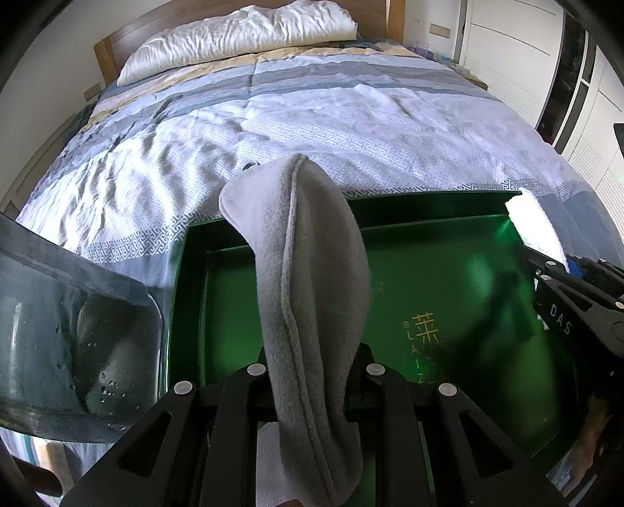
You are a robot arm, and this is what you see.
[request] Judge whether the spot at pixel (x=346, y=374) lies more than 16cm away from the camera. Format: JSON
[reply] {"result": false}
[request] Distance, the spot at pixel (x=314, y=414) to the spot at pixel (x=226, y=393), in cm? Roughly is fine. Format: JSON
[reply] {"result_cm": 3}
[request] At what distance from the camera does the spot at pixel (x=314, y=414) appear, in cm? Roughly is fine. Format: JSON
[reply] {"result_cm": 6}
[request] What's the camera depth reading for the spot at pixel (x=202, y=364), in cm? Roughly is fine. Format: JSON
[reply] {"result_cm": 13}
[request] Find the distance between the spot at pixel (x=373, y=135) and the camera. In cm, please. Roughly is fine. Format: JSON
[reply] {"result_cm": 25}
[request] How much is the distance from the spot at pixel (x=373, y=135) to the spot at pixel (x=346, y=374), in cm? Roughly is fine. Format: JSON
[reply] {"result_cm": 26}
